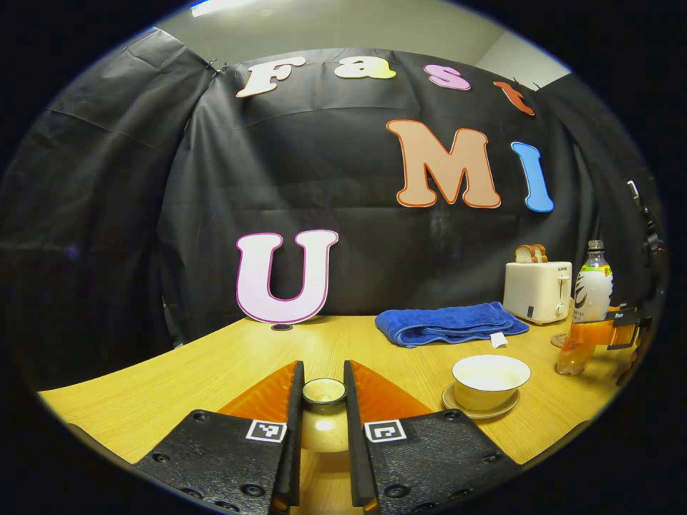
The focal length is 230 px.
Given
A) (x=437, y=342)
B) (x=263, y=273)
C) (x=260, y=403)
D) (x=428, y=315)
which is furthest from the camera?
(x=263, y=273)

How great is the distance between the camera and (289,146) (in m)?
0.765

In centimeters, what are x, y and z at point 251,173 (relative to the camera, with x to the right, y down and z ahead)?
(-34.7, -36.9, 77.4)

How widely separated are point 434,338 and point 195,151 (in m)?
1.150

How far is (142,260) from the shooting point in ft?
1.964

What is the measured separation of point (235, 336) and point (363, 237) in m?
0.518

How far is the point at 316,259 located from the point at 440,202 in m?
0.478

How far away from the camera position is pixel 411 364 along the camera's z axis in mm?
377

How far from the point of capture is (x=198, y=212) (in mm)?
736

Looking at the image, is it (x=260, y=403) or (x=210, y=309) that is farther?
(x=210, y=309)

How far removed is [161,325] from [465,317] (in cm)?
105.5

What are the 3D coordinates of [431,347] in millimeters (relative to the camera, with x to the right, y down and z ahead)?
(200, 228, 452)

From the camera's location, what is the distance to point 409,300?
2.481ft

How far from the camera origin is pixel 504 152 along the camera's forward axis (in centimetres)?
69.8

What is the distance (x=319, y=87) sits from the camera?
0.739 meters

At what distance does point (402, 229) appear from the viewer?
74.0 cm

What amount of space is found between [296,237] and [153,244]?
22.74 inches

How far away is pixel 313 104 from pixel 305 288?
2.713 feet

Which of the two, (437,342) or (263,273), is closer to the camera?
(437,342)

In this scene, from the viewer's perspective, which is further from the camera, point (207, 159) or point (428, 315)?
point (207, 159)

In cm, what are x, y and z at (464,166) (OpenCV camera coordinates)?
(44.5, -37.5, 69.3)

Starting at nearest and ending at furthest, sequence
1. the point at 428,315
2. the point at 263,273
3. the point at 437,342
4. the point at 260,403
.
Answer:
the point at 260,403 → the point at 437,342 → the point at 428,315 → the point at 263,273

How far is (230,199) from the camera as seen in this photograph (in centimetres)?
76.8
